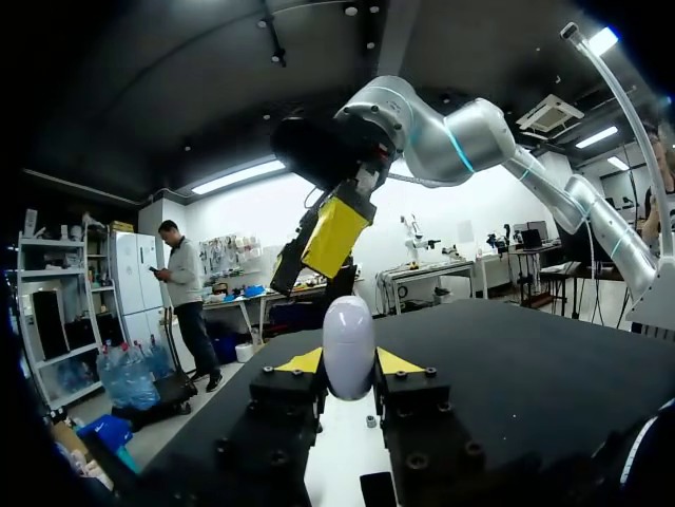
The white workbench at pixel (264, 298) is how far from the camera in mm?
2561 millimeters.
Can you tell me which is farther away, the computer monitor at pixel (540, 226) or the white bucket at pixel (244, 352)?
My answer is the computer monitor.
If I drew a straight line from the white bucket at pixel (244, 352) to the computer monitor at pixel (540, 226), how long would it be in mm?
I get 5072 millimeters.
